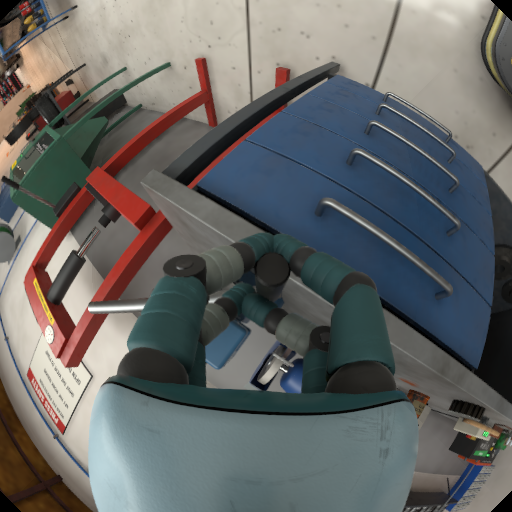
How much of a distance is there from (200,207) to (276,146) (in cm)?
18.8

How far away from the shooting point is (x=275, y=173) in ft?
1.049

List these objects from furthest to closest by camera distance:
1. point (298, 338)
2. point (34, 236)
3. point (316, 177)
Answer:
point (34, 236)
point (316, 177)
point (298, 338)

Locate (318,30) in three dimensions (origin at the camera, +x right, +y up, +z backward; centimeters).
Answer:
(25.0, 90.3, -45.5)

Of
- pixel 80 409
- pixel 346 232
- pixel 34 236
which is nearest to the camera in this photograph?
pixel 346 232

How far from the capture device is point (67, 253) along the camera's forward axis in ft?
3.425

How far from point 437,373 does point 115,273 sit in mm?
876

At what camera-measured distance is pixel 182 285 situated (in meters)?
0.066

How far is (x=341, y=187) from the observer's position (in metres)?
0.309

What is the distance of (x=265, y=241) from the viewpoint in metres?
0.107

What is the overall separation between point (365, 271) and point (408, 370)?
0.209 m

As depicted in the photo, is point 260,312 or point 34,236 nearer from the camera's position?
point 260,312

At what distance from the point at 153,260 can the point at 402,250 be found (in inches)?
41.74

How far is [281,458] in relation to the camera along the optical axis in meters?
0.020

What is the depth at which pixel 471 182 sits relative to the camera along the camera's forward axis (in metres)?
0.333

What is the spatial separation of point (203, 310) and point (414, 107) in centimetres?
74.9

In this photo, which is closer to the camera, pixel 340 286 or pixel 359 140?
pixel 340 286

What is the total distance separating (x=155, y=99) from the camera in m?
1.387

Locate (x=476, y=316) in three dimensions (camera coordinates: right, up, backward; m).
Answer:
(0.410, -0.113, -0.220)

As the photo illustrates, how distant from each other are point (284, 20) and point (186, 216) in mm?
978

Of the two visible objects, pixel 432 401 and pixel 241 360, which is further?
pixel 241 360

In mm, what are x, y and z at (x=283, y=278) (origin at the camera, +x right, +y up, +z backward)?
(13, -11, -98)

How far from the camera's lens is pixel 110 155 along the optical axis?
1343mm
